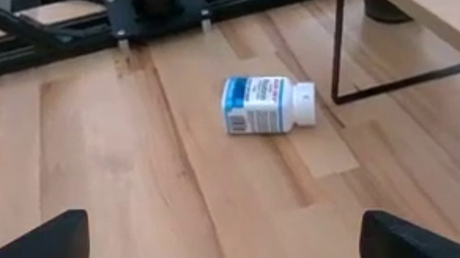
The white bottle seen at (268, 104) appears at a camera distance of 0.456 m.
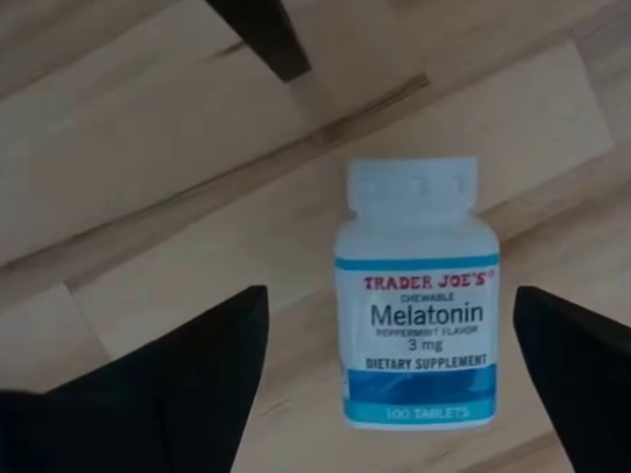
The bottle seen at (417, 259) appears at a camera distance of 0.122 m.
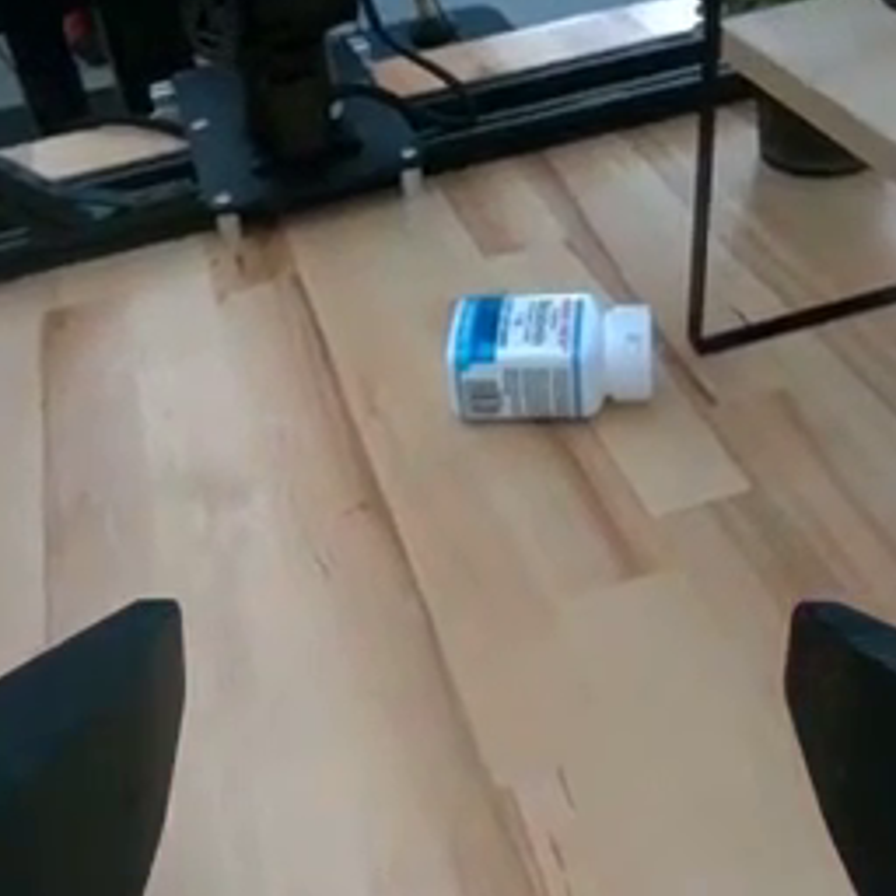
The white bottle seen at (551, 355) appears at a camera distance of 0.459 m.
